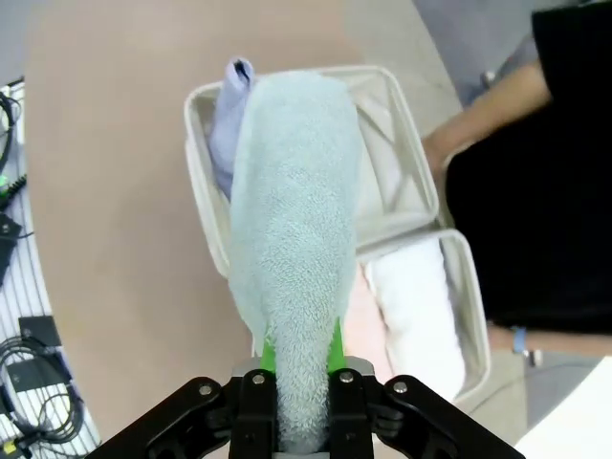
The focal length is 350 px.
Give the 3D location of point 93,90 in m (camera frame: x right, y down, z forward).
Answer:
(-0.337, -0.233, 0.440)

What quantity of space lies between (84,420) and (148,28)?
73.3 cm

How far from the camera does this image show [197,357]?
1.482 feet

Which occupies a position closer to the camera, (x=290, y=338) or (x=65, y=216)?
(x=290, y=338)

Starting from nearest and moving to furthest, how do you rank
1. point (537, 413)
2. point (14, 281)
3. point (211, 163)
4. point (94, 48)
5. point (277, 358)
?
point (277, 358) < point (211, 163) < point (94, 48) < point (14, 281) < point (537, 413)

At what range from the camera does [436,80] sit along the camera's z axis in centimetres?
164.3

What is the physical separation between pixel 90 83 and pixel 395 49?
1598 mm

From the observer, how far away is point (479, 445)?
0.231 feet

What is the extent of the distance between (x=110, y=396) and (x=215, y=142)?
389 mm

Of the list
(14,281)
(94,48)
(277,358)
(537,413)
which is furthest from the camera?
(537,413)

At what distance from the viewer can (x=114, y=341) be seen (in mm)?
425

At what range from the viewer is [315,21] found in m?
0.537

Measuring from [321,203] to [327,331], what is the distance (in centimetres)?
5.1

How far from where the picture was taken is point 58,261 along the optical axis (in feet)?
1.357

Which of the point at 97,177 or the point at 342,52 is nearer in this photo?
the point at 97,177

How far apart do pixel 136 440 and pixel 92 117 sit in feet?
1.707

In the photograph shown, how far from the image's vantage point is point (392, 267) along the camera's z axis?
0.389 meters

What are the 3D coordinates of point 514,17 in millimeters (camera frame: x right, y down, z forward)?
(1619, -1715, 1962)

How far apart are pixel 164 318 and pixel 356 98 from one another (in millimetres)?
415

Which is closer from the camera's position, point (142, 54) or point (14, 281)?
point (142, 54)

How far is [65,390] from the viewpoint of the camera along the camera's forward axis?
1.672 feet

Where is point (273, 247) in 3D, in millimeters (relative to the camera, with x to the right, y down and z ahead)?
(-13, 4, 132)

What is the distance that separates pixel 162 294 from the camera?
44.8 cm
